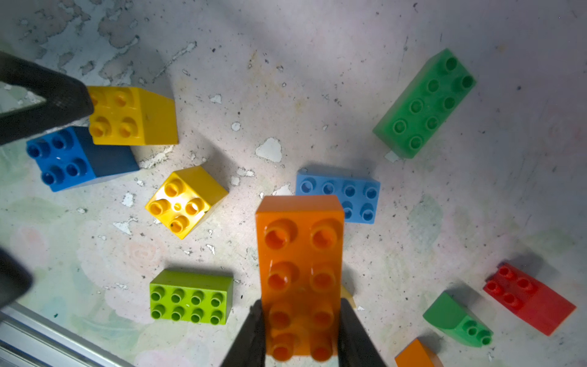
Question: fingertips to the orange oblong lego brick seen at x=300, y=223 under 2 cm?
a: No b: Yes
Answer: a

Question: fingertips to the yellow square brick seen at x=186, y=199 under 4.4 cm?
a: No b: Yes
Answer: a

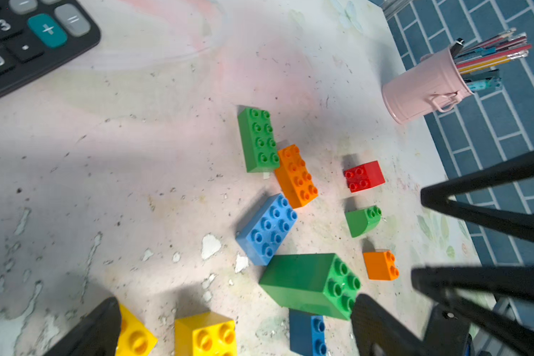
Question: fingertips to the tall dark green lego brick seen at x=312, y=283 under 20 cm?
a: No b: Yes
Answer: b

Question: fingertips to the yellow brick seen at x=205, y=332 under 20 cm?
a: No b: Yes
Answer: b

